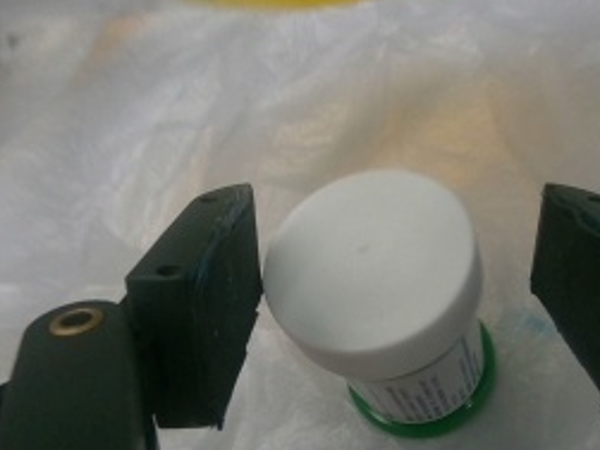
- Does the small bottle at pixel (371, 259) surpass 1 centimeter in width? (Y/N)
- Y
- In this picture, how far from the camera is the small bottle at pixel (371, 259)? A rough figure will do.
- The depth is 9 centimeters.
